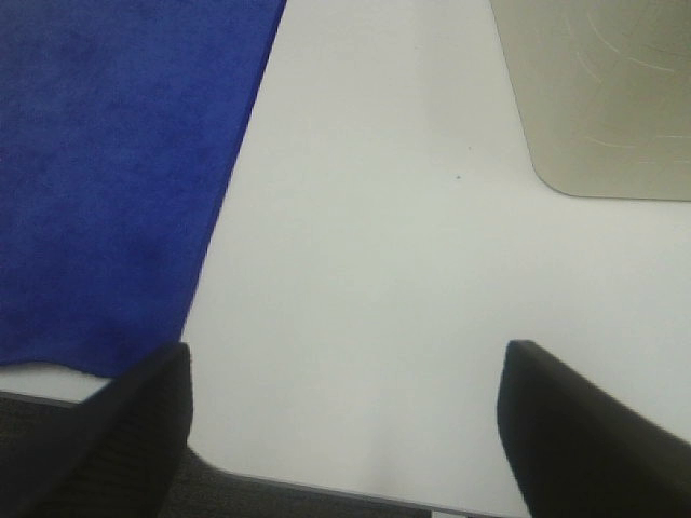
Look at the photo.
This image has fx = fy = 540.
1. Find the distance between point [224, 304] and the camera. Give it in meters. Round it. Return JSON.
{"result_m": 0.34}
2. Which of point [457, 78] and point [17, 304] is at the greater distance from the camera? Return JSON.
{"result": "point [457, 78]"}
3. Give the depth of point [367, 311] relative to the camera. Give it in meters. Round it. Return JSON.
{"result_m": 0.35}
